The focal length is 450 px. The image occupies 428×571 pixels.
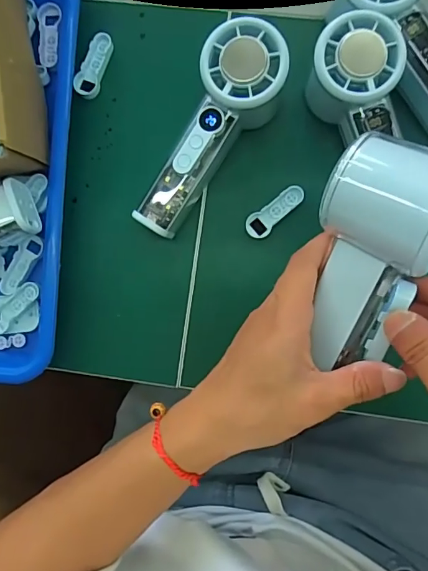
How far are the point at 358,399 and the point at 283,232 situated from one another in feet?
0.483

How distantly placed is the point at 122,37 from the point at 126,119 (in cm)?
6.2

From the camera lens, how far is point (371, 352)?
24.7 cm

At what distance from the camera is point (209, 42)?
29.2cm

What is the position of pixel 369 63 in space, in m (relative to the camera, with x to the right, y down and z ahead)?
(0.099, -0.141, 0.284)

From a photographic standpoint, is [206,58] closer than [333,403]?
No

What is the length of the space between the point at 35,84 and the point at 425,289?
30.0cm

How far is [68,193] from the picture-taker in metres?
0.354

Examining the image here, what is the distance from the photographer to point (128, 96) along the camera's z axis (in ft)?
1.176

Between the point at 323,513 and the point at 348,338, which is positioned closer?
the point at 348,338

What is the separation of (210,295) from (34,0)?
10.43 inches

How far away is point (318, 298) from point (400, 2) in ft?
0.663

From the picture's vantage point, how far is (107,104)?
1.168ft

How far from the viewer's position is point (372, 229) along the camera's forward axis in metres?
0.216

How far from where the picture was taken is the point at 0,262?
0.343 metres

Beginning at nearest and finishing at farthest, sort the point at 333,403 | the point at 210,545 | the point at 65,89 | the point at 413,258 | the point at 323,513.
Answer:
1. the point at 413,258
2. the point at 333,403
3. the point at 210,545
4. the point at 65,89
5. the point at 323,513

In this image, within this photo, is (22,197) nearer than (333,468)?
Yes

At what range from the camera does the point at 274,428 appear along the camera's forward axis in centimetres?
23.8

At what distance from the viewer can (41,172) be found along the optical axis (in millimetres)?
338

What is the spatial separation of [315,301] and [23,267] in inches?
9.06

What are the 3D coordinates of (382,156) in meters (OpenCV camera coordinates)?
(0.080, -0.062, 0.214)

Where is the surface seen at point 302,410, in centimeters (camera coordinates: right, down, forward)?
(4.6, 6.5, 23.2)

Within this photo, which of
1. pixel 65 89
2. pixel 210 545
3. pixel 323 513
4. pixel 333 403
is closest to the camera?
pixel 333 403
